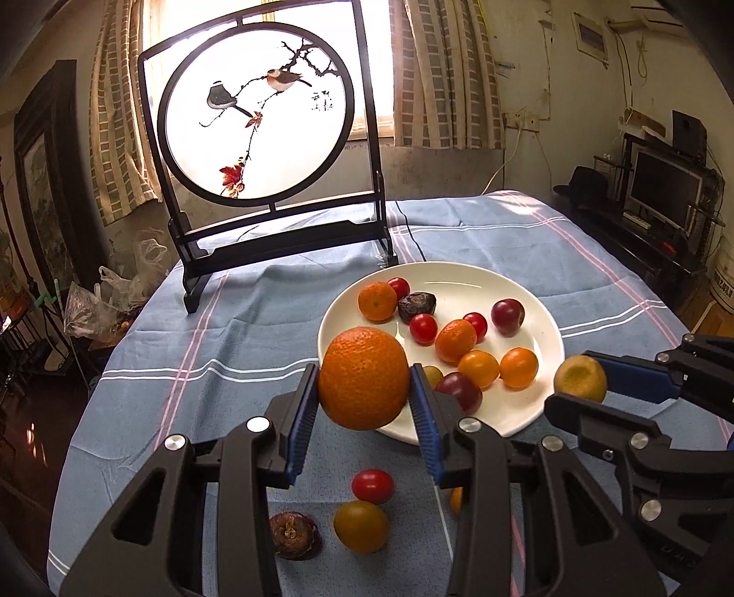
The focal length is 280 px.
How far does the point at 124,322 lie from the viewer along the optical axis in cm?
85.4

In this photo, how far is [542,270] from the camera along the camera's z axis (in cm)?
38.9

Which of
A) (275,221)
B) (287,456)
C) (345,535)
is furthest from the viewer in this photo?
(275,221)

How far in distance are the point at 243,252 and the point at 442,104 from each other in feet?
2.609

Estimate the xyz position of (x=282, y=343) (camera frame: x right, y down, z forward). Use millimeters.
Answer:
(-97, 50, 328)

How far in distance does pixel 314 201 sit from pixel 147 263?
92.0cm

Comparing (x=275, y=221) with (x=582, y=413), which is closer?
(x=582, y=413)

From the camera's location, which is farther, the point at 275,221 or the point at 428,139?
the point at 428,139

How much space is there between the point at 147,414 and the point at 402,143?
0.999 m

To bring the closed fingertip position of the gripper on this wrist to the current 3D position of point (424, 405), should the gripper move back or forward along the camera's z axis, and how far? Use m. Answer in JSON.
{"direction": "back", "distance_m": 0.040}

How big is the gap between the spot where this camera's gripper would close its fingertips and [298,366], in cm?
17.8

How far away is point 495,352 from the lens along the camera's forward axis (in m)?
0.272

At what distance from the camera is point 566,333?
0.283 metres

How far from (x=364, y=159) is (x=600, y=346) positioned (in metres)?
1.022

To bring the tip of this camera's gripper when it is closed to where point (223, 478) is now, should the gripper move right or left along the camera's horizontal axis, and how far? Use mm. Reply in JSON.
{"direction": "left", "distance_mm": 34}

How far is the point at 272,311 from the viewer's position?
0.379m

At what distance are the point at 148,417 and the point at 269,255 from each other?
313mm

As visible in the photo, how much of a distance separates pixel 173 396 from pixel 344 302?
238mm

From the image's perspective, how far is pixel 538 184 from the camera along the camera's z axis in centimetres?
105.0

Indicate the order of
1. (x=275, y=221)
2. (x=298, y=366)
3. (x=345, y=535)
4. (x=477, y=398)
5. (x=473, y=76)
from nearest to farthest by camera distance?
(x=345, y=535), (x=477, y=398), (x=298, y=366), (x=275, y=221), (x=473, y=76)

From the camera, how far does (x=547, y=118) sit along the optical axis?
2.897 ft

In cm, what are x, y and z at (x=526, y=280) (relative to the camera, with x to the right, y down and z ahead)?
(24.7, -3.3, 37.5)

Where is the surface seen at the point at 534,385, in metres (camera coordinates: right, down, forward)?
(0.163, 0.079, 0.225)

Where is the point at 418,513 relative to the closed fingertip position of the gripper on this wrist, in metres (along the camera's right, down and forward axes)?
(0.041, 0.122, 0.034)

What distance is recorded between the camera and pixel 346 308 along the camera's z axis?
325 millimetres

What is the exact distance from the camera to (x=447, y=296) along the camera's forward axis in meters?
0.352

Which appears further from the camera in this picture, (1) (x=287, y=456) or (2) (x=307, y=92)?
(2) (x=307, y=92)
